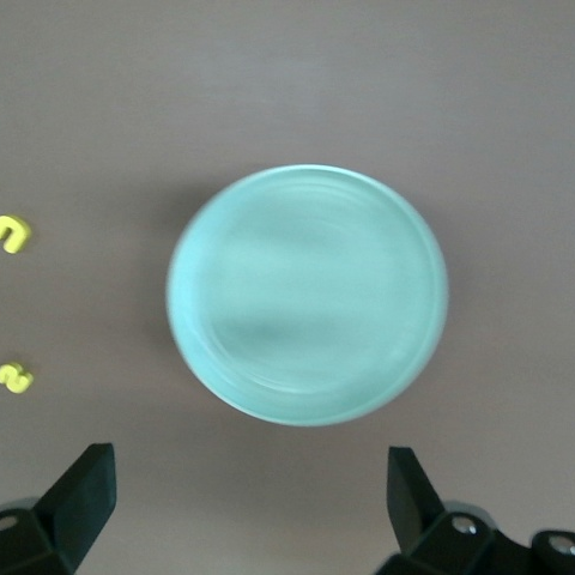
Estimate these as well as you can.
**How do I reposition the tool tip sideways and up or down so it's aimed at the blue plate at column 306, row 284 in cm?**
2.7 centimeters right, then 4.1 centimeters up

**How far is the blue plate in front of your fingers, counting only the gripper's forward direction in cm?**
roughly 19.6 centimeters

